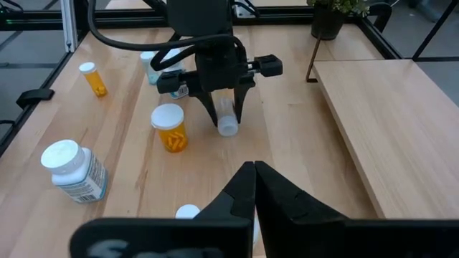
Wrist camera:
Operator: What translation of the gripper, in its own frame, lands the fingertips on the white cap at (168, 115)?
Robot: left: 98mm, then down: 39mm, then forward: 213mm
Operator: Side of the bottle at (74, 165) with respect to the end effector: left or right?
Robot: left
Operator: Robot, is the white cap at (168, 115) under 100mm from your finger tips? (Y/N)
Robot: N
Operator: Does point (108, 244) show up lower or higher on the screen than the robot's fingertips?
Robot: lower
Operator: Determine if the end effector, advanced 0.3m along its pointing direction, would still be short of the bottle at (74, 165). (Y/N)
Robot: N
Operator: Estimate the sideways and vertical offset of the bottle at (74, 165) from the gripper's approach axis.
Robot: left: 190mm, then down: 76mm
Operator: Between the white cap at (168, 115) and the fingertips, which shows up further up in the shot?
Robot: the white cap at (168, 115)
